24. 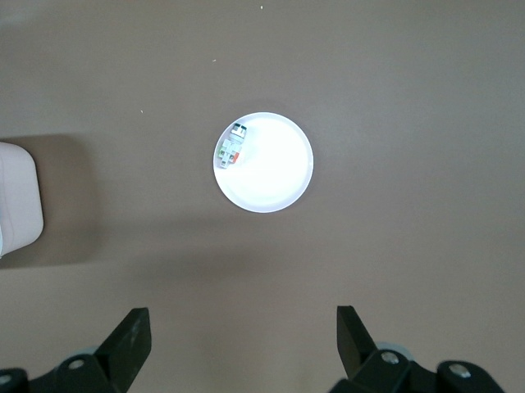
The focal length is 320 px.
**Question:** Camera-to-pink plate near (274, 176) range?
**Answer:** roughly 59.9 cm

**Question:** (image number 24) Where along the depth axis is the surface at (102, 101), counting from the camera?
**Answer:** roughly 59.9 cm

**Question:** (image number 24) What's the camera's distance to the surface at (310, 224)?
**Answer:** roughly 60.8 cm

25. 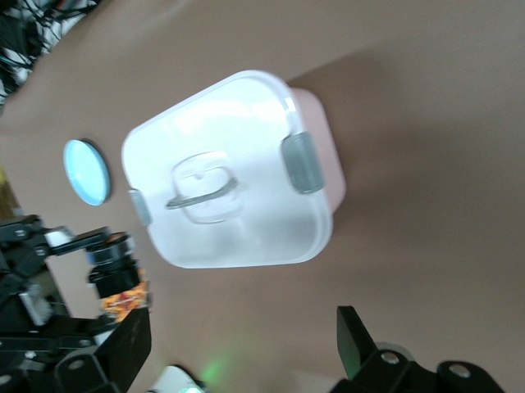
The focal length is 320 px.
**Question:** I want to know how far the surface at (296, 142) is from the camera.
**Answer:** roughly 33.8 cm

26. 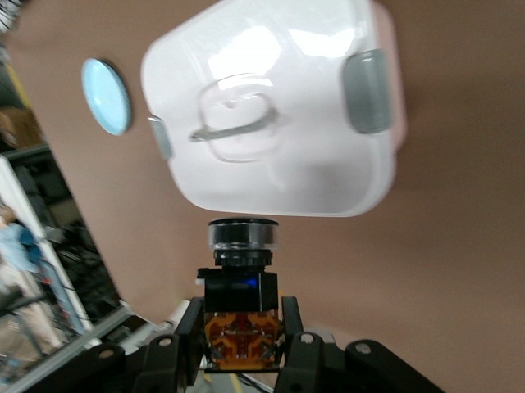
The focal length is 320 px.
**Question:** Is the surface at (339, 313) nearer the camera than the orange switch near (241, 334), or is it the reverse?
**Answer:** the orange switch near (241, 334)

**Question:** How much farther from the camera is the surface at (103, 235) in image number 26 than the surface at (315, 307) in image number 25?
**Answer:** 67.1 cm

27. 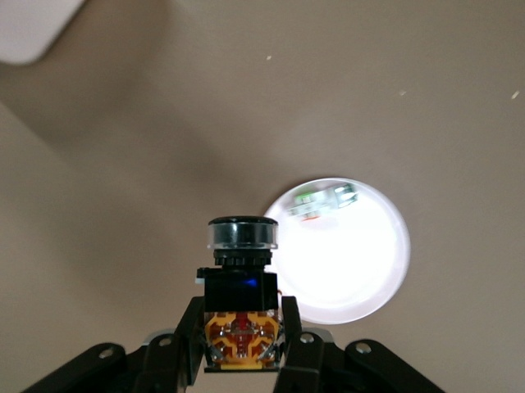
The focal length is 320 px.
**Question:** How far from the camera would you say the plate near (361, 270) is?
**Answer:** roughly 40.1 cm

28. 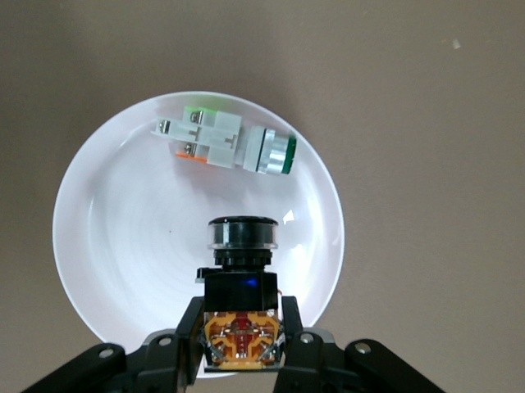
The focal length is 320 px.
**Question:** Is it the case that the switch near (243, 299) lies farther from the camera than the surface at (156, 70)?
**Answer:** nope

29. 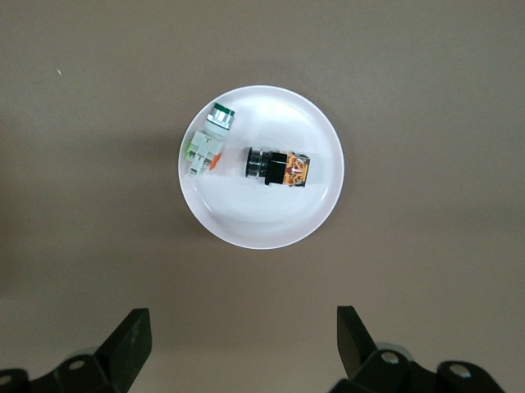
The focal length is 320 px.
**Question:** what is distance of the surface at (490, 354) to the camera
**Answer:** roughly 41.6 cm

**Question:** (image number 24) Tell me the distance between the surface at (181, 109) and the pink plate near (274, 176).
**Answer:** roughly 21.5 cm

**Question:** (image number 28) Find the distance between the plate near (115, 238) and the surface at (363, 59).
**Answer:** roughly 20.4 cm

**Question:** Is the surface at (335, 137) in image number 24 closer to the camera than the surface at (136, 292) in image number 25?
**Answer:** nope

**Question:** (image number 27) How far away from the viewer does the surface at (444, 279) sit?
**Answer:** roughly 39.8 cm

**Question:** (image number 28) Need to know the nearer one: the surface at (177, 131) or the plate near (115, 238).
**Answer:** the surface at (177, 131)

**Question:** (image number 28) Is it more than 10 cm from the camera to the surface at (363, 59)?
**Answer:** yep

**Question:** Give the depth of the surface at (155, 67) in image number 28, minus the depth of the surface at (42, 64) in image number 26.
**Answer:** -77.7 cm

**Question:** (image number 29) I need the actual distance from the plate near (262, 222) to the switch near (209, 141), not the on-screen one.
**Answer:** roughly 11.8 cm

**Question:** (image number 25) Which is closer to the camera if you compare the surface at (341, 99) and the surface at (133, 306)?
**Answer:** the surface at (133, 306)

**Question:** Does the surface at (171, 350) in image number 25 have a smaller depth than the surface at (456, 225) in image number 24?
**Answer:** nope

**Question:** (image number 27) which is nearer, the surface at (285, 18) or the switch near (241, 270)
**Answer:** the switch near (241, 270)

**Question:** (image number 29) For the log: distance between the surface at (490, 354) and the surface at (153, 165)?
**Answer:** roughly 49.8 cm

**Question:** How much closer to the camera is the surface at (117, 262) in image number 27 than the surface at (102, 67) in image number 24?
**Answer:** 16.1 cm

